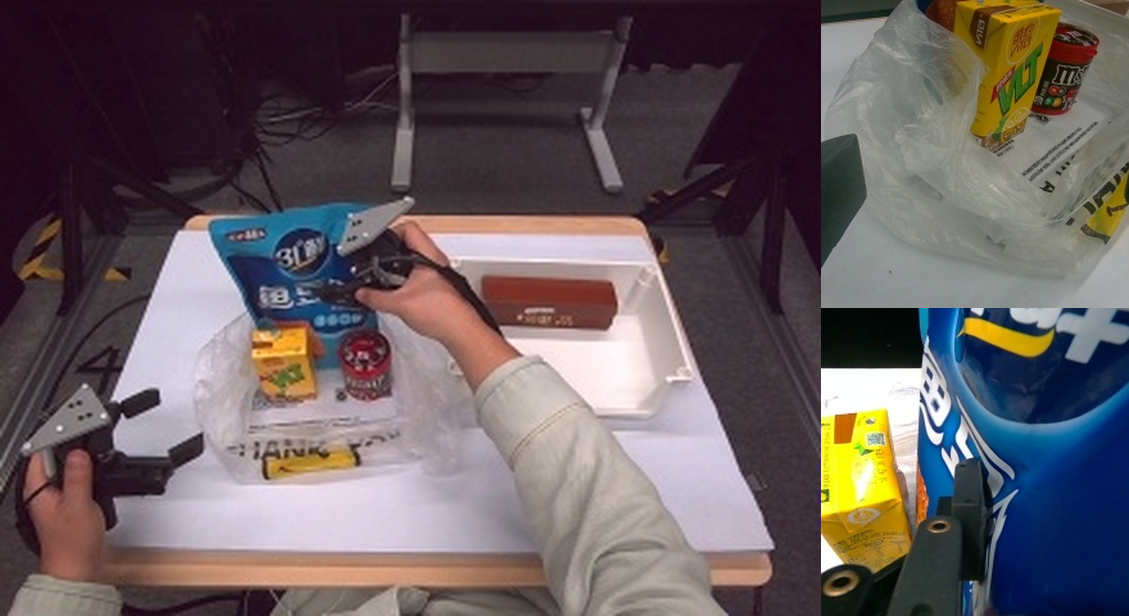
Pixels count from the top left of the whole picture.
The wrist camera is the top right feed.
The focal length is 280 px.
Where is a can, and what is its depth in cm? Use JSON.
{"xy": [1063, 68], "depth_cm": 25.3}
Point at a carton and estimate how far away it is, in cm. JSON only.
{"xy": [1010, 63], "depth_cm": 18.2}
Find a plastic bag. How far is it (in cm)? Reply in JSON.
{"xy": [916, 148], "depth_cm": 13.6}
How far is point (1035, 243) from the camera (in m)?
0.151
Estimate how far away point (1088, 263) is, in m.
0.171
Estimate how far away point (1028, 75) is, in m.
0.207
